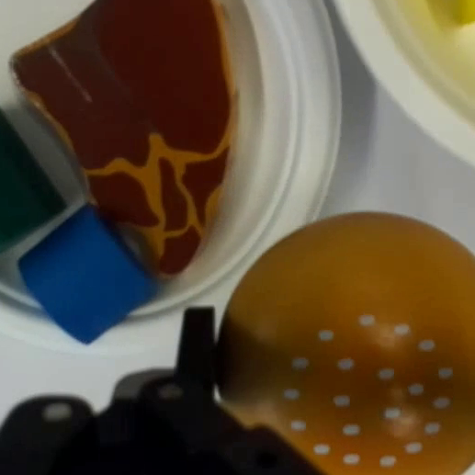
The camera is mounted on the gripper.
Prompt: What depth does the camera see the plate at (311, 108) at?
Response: 190mm

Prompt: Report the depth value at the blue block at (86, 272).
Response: 199mm

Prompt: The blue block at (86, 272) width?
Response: 31mm

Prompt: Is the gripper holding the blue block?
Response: No, it isn't

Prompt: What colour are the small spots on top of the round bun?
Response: White

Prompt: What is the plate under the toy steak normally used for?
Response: Serving food

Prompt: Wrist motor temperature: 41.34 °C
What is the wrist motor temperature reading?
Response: The wrist motor temperature is 41.34 °C.

